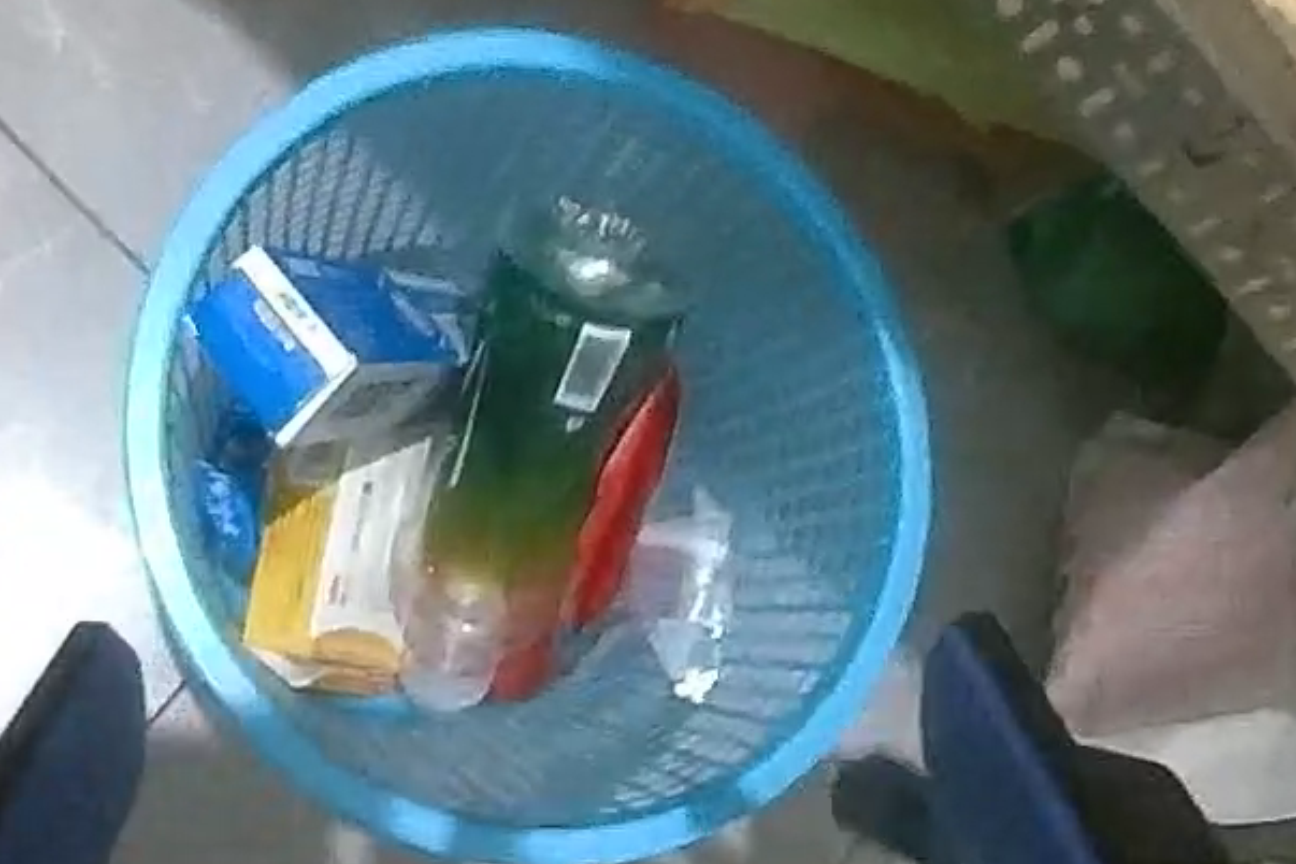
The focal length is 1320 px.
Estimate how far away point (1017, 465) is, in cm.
68.1
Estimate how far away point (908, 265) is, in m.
0.691
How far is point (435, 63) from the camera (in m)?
0.405
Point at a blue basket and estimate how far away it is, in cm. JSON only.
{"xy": [418, 147], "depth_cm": 44.7}
